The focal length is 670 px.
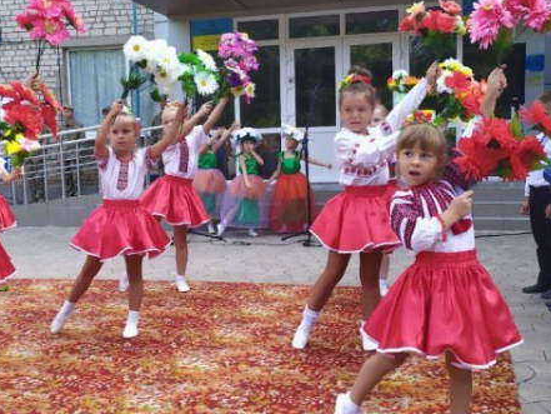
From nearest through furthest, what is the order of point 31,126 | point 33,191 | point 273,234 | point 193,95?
point 31,126, point 193,95, point 273,234, point 33,191

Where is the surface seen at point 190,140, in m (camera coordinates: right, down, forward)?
(-0.83, -0.65, 6.58)

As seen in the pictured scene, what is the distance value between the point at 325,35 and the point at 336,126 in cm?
168

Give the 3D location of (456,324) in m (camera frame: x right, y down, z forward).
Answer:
(0.75, 0.48, 2.79)

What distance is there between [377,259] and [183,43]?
9344 mm

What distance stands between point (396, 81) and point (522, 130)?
86.1 inches

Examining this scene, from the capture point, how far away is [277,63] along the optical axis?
12685 mm

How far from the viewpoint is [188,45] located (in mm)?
12761

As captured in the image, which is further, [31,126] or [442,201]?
[31,126]

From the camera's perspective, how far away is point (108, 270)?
7608 mm

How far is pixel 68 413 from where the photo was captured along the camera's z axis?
11.3 feet

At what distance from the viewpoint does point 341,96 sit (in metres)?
4.22

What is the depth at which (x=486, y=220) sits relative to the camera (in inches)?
391

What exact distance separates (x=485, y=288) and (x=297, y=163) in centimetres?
763

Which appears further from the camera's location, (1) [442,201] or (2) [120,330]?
(2) [120,330]

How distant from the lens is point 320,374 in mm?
3972

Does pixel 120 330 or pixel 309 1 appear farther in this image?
pixel 309 1

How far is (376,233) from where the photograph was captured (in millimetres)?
4241

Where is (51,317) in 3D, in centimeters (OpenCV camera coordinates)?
(-185, 91, 553)

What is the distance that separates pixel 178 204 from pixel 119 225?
1.58 meters

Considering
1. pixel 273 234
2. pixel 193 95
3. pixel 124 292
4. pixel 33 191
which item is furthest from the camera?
pixel 33 191

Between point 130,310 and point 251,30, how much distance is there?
9.00 meters

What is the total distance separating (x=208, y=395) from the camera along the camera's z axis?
3.66m
